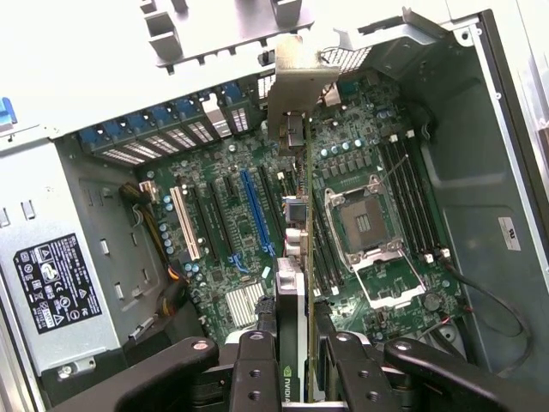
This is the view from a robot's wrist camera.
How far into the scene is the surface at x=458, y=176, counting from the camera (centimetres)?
Roughly 35 centimetres.
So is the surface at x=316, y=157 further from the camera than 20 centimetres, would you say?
Yep.
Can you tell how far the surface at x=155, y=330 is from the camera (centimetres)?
Roughly 28 centimetres.
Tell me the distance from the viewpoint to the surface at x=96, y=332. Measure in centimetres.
Roughly 25 centimetres.
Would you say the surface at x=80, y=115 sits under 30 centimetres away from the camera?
Yep.
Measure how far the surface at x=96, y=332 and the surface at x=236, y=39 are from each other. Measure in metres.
Roughly 0.35 metres.
